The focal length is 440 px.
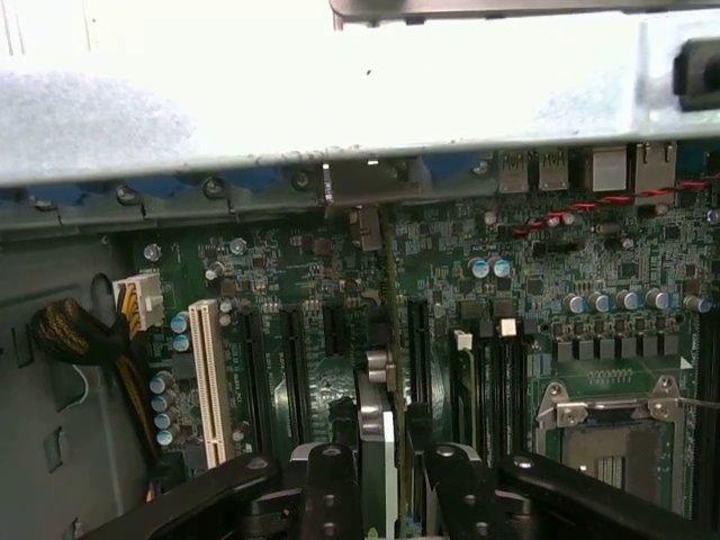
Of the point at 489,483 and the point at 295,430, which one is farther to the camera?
the point at 295,430

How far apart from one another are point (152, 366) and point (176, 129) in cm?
18.9

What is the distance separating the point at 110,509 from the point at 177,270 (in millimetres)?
110

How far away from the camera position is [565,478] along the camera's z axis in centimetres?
9.2

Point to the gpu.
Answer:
(381, 411)

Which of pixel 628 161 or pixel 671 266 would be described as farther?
pixel 671 266

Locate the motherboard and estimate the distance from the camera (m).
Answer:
(540, 271), 0.214 m

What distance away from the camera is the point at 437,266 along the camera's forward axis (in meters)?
0.214

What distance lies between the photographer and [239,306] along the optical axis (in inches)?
8.46

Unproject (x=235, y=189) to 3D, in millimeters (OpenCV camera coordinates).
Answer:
(-28, -20, 102)

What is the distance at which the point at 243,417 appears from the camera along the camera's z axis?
0.729ft

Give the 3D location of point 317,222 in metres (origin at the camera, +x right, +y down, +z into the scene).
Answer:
(-0.019, -0.025, 0.211)

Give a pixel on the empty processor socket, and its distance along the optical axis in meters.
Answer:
[613, 411], 0.219 meters

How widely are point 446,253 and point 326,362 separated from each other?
0.260ft

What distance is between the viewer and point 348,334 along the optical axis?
0.713 ft

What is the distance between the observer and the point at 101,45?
0.709 feet

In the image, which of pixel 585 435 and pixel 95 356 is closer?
pixel 95 356

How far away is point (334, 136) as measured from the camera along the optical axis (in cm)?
6.0

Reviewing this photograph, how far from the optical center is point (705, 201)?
0.211 meters
